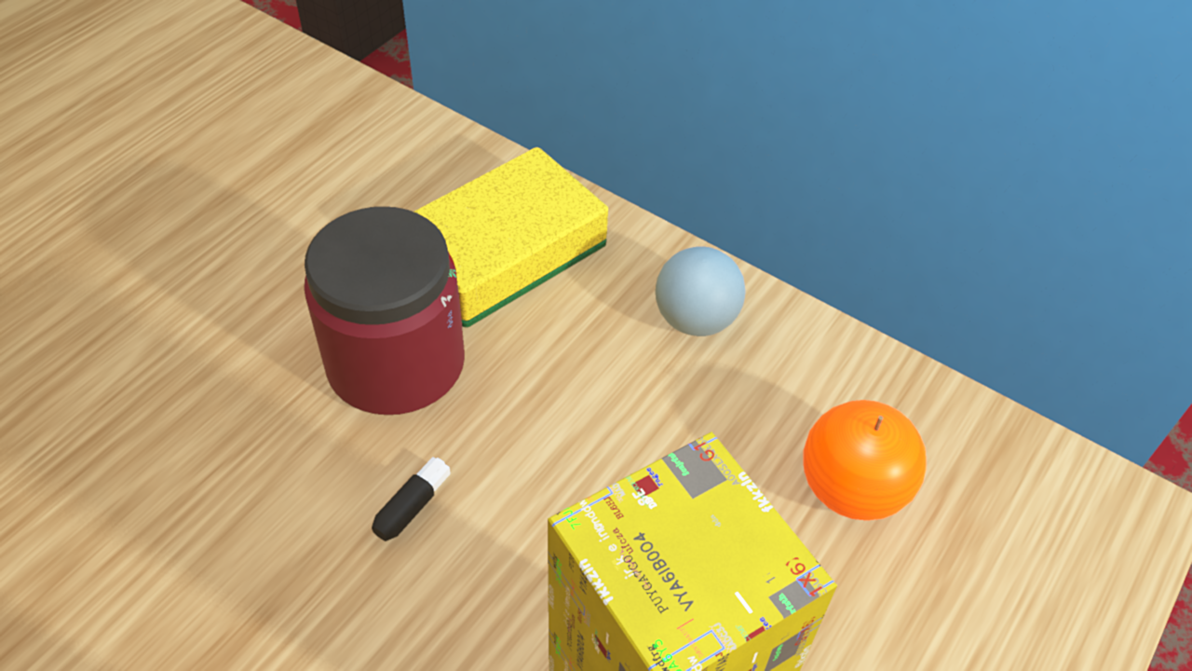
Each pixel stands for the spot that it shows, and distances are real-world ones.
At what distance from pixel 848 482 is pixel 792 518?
0.050m

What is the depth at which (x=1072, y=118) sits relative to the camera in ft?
2.968

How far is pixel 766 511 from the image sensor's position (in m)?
0.384

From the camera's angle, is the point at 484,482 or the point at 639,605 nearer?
the point at 639,605

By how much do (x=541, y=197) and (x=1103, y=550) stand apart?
1.253 feet

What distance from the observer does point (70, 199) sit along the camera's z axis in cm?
73.9

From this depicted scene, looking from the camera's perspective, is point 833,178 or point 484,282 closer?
point 484,282

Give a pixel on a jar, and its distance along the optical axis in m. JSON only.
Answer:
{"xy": [385, 309], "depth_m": 0.566}

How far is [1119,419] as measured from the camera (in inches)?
42.47

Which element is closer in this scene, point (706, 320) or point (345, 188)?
point (706, 320)

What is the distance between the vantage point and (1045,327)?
1.060 meters

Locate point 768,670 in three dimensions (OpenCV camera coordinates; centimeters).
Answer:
(6.1, 11.9, 39.7)

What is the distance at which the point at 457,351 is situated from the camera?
63.4 centimetres

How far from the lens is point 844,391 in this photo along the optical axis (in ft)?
2.161

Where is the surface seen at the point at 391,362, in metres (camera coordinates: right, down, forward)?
(-0.109, 0.015, 0.595)

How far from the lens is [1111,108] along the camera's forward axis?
879 millimetres

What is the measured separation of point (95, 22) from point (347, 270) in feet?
1.416

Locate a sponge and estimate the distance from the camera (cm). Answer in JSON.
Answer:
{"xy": [516, 230], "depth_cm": 68.5}

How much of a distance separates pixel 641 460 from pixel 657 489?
9.35 inches
